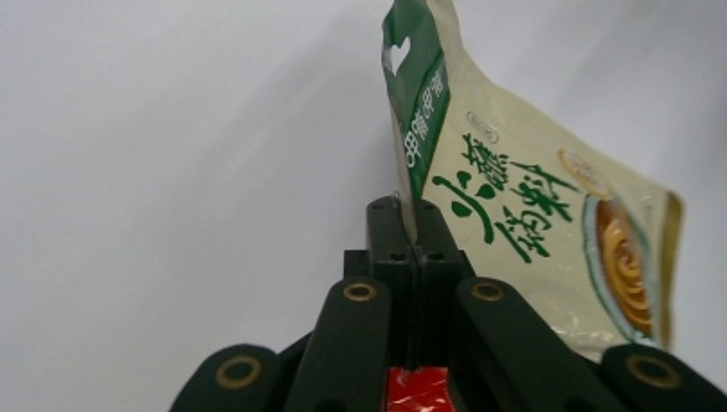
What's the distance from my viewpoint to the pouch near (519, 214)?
Roughly 0.164 m.
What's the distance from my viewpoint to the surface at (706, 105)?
Roughly 0.210 m.
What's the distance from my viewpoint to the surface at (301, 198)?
Roughly 0.172 m.
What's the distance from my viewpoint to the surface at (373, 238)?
Roughly 0.094 m.
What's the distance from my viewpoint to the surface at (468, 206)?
Roughly 0.162 m.
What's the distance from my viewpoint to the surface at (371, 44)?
Roughly 0.207 m.
